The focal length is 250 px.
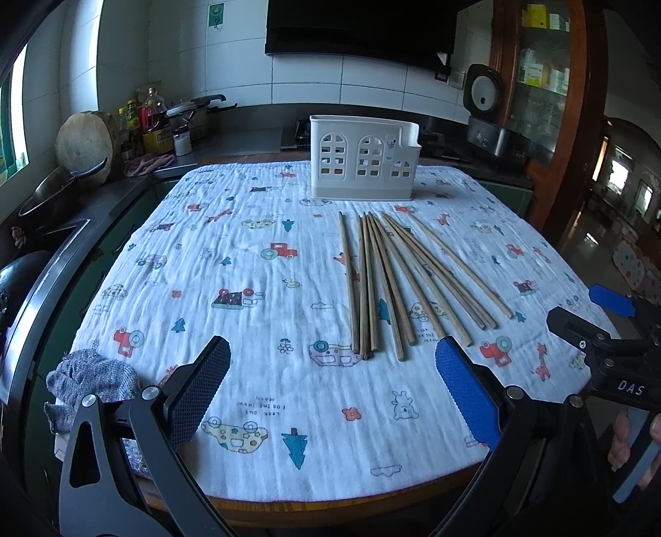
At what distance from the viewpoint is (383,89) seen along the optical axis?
3.365ft

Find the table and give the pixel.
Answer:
[331, 500]

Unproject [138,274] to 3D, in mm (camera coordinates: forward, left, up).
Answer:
(264, 257, -10)

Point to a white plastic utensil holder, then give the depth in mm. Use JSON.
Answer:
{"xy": [364, 163], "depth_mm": 402}

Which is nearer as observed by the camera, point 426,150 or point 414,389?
point 414,389

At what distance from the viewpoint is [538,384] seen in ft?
0.577

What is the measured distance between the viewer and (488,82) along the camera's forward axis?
860 millimetres

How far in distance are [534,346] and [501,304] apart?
0.224 feet

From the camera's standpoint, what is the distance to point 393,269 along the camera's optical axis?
29.9 centimetres

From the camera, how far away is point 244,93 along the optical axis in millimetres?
947

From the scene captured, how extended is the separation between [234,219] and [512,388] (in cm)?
39.3

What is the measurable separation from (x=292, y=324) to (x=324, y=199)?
26.9 centimetres

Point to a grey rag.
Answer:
[91,380]

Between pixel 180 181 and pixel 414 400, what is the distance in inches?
24.98

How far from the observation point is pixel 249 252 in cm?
31.1

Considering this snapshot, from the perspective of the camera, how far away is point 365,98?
3.456 feet

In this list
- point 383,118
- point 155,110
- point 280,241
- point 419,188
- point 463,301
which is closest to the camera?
point 463,301

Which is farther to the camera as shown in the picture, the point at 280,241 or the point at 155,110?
the point at 155,110

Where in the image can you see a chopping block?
(85,145)

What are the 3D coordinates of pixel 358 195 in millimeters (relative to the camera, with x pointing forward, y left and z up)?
(436, -45, 126)

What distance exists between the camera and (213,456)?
0.433 ft
